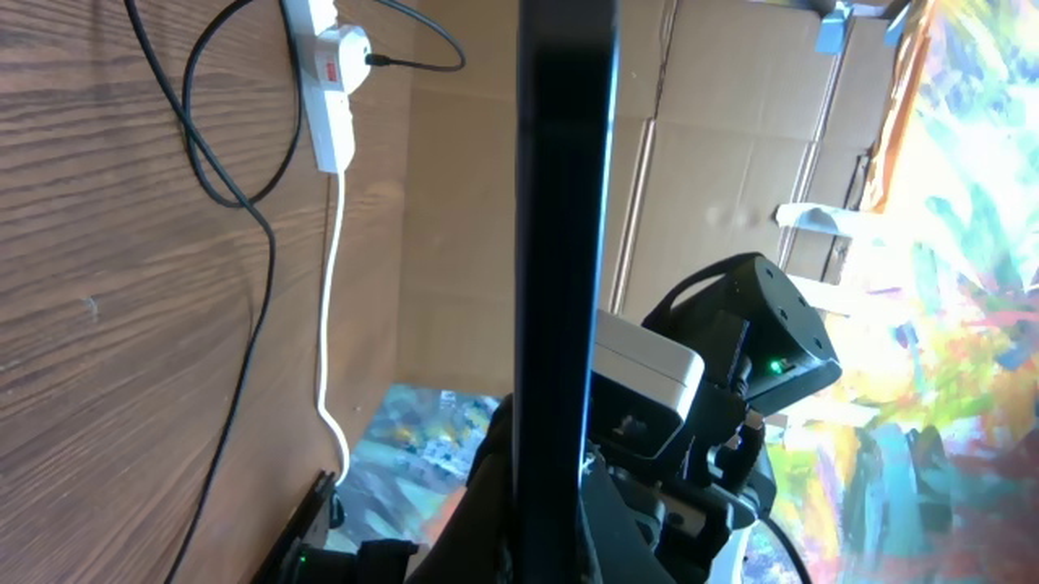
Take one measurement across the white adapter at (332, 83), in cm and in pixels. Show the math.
True size ≈ 5.9 cm
Endpoints: (303, 89), (363, 78)
Size in pixels = √((363 - 303)² + (89 - 78)²) = 61 px
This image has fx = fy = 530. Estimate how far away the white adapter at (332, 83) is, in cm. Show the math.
Distance = focal length · true size / size in pixels = 530 · 5.9 / 61 = 51.3 cm
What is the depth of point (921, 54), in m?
0.897
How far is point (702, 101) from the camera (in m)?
0.929
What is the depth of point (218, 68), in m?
0.374
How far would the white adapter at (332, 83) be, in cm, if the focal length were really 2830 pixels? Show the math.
Distance = focal length · true size / size in pixels = 2830 · 5.9 / 61 = 273.7 cm
